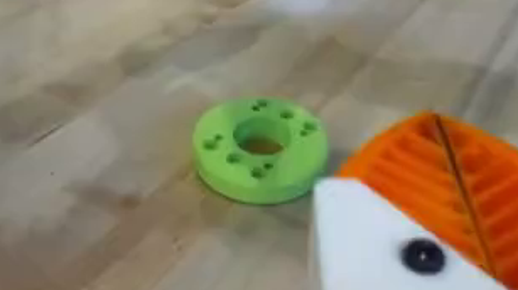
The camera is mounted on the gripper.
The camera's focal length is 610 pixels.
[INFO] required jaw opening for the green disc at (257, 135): 0.083 m
